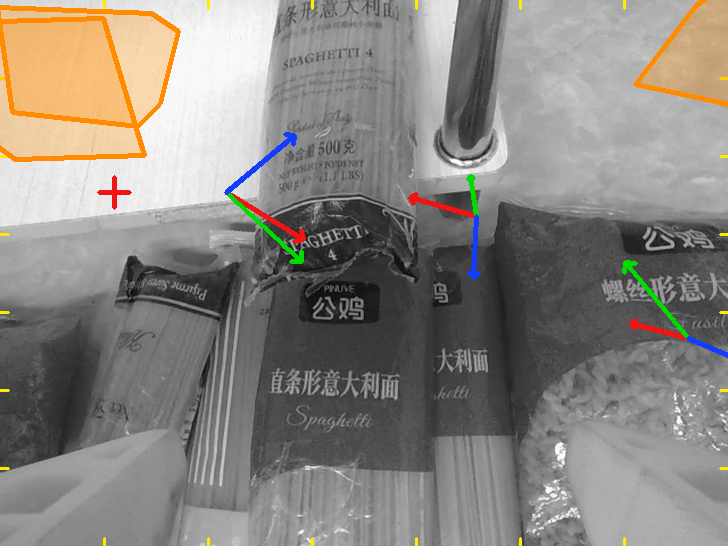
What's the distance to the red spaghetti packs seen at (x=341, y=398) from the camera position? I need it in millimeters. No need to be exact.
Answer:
The z-distance from the camera to the red spaghetti packs seen at (x=341, y=398) is 202 mm.
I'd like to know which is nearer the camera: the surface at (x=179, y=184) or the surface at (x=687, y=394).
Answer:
Of the surface at (x=687, y=394) and the surface at (x=179, y=184), the one nearer the lens is the surface at (x=687, y=394).
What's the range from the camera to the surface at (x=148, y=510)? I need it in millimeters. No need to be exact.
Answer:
The range from the camera to the surface at (x=148, y=510) is 80 mm.
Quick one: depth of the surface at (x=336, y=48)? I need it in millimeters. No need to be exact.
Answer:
Looking through the camera, the surface at (x=336, y=48) is about 220 mm away.
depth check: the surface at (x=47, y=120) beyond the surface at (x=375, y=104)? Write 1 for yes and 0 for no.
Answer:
1
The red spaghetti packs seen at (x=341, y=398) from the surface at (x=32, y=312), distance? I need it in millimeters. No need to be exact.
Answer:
The vector from the red spaghetti packs seen at (x=341, y=398) to the surface at (x=32, y=312) has a length of 246 mm.
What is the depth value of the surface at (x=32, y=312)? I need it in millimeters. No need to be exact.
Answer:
The z-distance from the camera to the surface at (x=32, y=312) is 305 mm.
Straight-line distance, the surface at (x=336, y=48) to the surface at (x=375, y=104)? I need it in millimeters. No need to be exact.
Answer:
The distance separating the surface at (x=336, y=48) and the surface at (x=375, y=104) is roughly 39 mm.
